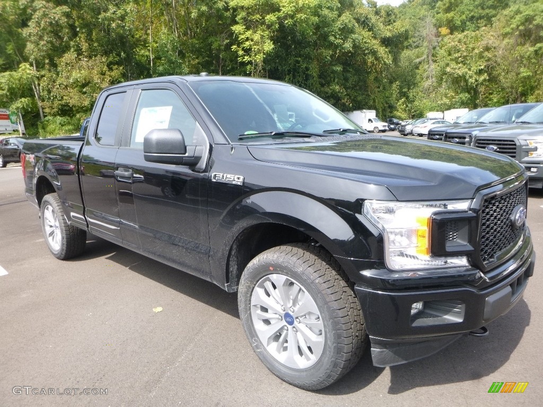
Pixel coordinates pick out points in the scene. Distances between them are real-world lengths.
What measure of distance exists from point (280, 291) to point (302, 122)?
1.53 m

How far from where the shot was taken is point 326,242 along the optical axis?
2.38 metres

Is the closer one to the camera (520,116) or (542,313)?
(542,313)

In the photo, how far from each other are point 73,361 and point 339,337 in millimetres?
1902

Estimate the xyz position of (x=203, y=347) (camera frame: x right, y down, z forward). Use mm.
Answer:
(-491, 1037, 3225)

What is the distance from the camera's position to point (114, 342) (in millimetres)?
3348

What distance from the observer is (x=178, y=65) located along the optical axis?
31.0 meters

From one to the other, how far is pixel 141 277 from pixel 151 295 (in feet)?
1.82

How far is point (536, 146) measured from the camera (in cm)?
756

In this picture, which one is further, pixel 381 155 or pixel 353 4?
pixel 353 4

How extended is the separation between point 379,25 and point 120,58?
27281mm

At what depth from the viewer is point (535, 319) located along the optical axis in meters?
3.41

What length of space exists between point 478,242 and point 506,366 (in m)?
1.07

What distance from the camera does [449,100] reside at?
46531 mm

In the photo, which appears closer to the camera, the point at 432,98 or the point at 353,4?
the point at 353,4

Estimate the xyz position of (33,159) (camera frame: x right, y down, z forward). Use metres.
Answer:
(-2.90, -0.53, 5.45)

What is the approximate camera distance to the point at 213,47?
3250cm

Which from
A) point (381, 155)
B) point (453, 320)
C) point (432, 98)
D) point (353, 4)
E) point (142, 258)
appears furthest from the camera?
point (432, 98)

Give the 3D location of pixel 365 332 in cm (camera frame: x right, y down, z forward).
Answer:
(51, 70, 244)

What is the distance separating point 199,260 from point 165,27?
3392 cm

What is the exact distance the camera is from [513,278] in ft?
8.28

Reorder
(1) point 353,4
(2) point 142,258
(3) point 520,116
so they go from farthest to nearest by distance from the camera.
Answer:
1. (1) point 353,4
2. (3) point 520,116
3. (2) point 142,258

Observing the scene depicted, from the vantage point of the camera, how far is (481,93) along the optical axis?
39.2 meters
